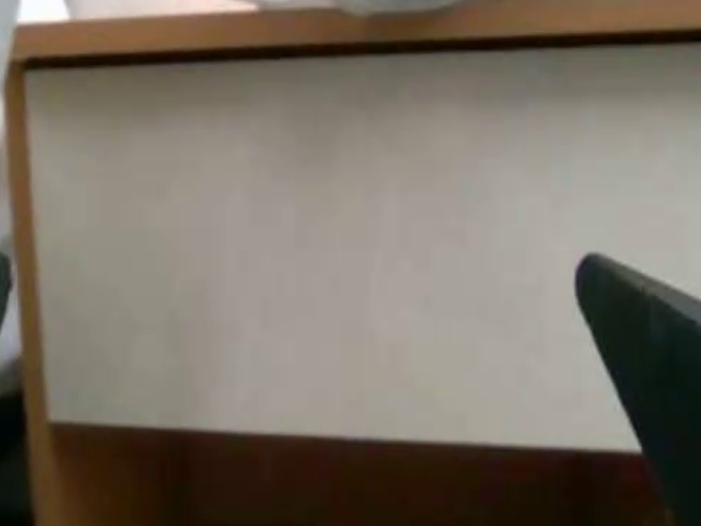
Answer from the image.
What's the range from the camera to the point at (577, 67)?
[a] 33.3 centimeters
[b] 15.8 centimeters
[a] 33.3 centimeters
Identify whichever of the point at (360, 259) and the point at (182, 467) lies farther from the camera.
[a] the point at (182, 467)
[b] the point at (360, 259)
[a] the point at (182, 467)
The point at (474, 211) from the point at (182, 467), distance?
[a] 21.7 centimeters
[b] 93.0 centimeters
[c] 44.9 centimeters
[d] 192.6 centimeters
[c] 44.9 centimeters
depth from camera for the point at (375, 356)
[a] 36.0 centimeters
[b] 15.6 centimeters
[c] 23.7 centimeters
[a] 36.0 centimeters
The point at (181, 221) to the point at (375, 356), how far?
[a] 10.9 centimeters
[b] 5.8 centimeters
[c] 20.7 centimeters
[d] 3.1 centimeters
[a] 10.9 centimeters
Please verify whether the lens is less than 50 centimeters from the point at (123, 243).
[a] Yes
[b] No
[a] Yes
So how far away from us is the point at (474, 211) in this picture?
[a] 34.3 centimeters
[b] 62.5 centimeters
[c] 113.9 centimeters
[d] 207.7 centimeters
[a] 34.3 centimeters
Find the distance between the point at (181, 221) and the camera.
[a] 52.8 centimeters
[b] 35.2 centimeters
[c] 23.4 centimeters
[b] 35.2 centimeters
